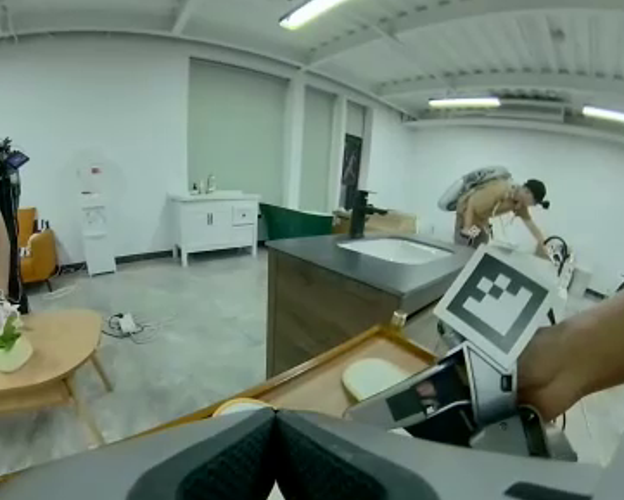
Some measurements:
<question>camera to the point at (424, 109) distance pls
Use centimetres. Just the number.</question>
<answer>502.9</answer>
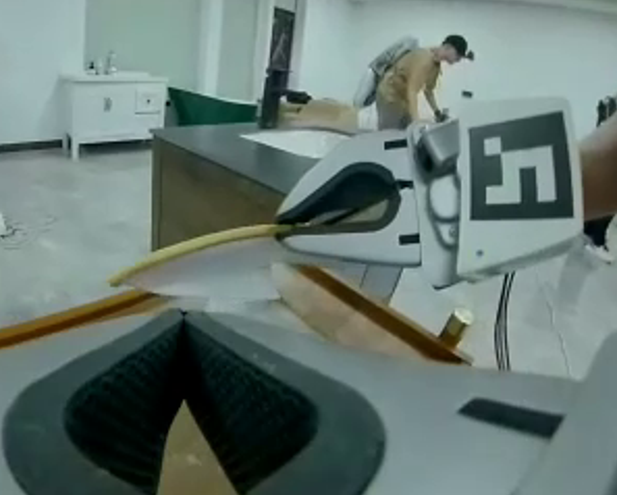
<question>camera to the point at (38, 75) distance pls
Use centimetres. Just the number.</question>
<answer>178.0</answer>
